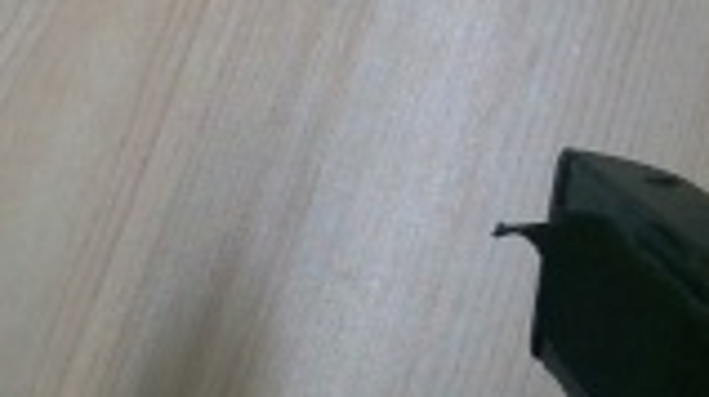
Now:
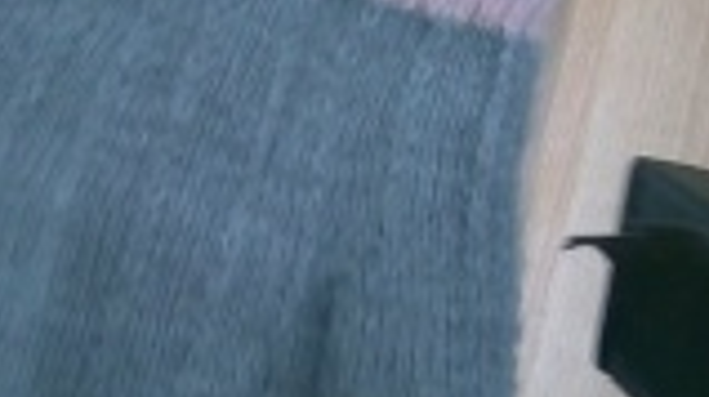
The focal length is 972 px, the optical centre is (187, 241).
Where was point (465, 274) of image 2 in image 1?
out of view
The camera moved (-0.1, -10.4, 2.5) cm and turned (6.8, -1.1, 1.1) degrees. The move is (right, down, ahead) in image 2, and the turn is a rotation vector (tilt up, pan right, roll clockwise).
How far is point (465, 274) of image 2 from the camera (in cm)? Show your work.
Same point in image 1: out of view, so can't triangulate
Depth by eye ≈ 14.5 cm
